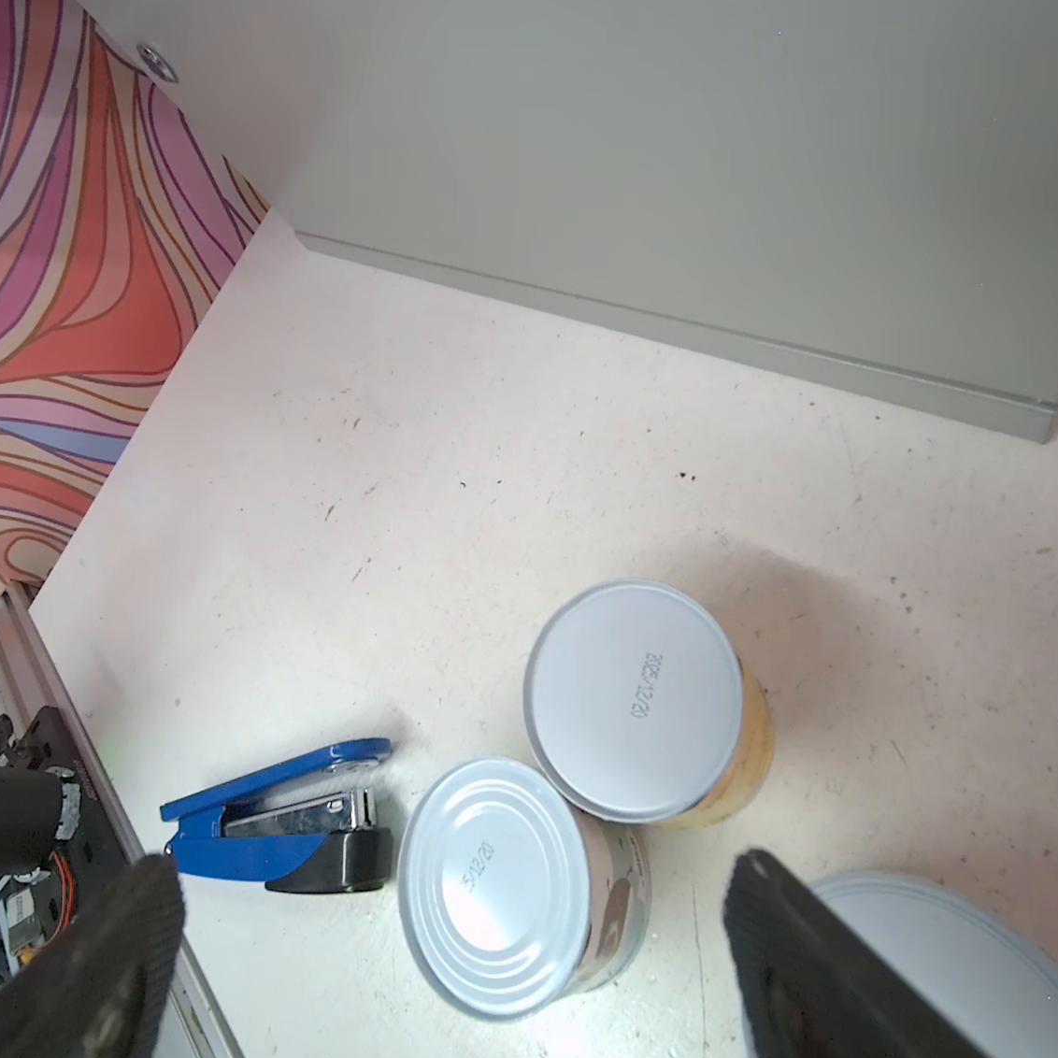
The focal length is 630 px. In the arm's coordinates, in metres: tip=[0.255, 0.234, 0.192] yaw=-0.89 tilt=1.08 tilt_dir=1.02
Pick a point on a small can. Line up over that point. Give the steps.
Small can: pixel (522, 882)
Where the gripper would land: (708, 896)
Error right in the image ~ -0.045 m
Error up in the image ~ 0.004 m
Image right, in the arm's axes = (cos(yaw), sin(yaw)) = (cos(-0.89), sin(-0.89)) = (0.629, -0.777)
Image up, in the arm's axes = (-sin(yaw), cos(yaw)) = (0.777, 0.629)
Move = error right * image right + error up * image up = -0.045 * (0.629, -0.777) + 0.004 * (0.777, 0.629) = (-0.025, 0.037) m
New position = tip + move = (0.255, 0.234) + (-0.025, 0.037) = (0.230, 0.271) m
Length of the move = sqrt((-0.025)**2 + 0.037**2) = 0.045 m
Already lined up (within 0.02 m)? 0.045 >= 0.02, so no
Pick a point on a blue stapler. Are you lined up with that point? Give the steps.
Blue stapler: pixel (267, 831)
Where the gripper would land: (708, 896)
Error right in the image ~ -0.209 m
Error up in the image ~ 0.030 m
Image right, in the arm's axes = (cos(yaw), sin(yaw)) = (cos(-0.89), sin(-0.89)) = (0.629, -0.777)
Image up, in the arm's axes = (-sin(yaw), cos(yaw)) = (0.777, 0.629)
Move = error right * image right + error up * image up = -0.209 * (0.629, -0.777) + 0.030 * (0.777, 0.629) = (-0.108, 0.181) m
New position = tip + move = (0.255, 0.234) + (-0.108, 0.181) = (0.147, 0.415) m
Length of the move = sqrt((-0.108)**2 + 0.181**2) = 0.211 m
Lined up (within 0.02 m)? 0.211 >= 0.02, so no
